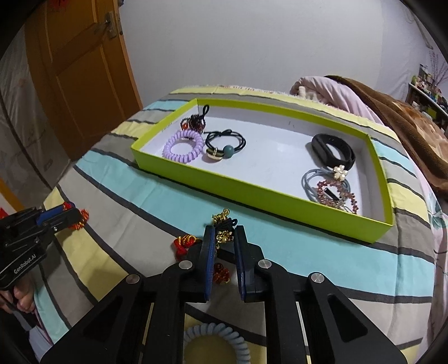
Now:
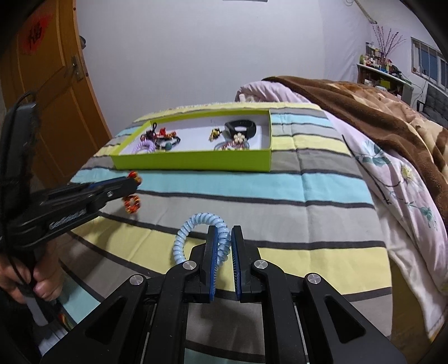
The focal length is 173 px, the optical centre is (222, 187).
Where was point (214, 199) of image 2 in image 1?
hidden
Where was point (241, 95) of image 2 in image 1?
[301, 88]
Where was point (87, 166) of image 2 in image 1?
[100, 147]
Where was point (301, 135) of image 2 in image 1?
[396, 184]
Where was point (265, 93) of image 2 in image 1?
[332, 95]
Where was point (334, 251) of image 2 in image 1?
out of view
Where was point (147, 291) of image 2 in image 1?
on the gripper
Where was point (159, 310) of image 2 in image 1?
on the gripper
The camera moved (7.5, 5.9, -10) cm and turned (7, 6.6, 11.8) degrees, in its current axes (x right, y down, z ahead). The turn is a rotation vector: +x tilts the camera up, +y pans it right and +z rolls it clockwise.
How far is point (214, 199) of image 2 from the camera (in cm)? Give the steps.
Same point in image 1: hidden, so can't triangulate
Depth ≈ 19.8 cm
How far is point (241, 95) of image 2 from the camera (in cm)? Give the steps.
Same point in image 1: (301, 88)
Lens distortion: too large to triangulate
Depth ≈ 69.7 cm
